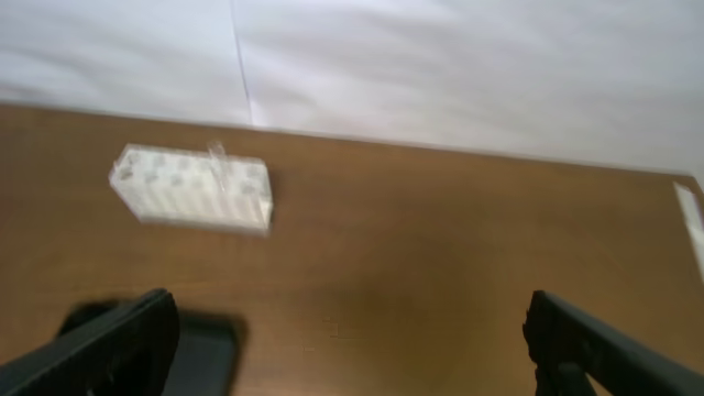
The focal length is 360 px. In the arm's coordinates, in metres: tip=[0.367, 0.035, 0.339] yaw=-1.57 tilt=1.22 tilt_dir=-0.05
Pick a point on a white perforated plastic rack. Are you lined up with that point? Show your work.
White perforated plastic rack: at (199, 188)
Going straight down, the gripper lands: below the image
Error right in the image ~ -0.181 m
Error up in the image ~ 0.230 m
Image right, in the arm's axes = (cos(yaw), sin(yaw)) = (cos(-1.57), sin(-1.57)) = (0.001, -1.000)
Image up, in the arm's axes = (-sin(yaw), cos(yaw)) = (1.000, 0.001)
Move = error right * image right + error up * image up = -0.181 * (0.001, -1.000) + 0.230 * (1.000, 0.001) = (0.230, 0.181) m
New position = tip + move = (0.367, 0.035) + (0.230, 0.181) = (0.597, 0.216) m
Distance to move = sqrt(0.230**2 + 0.181**2) = 0.293 m
Lined up (within 0.02 m)? 0.293 >= 0.02, so no
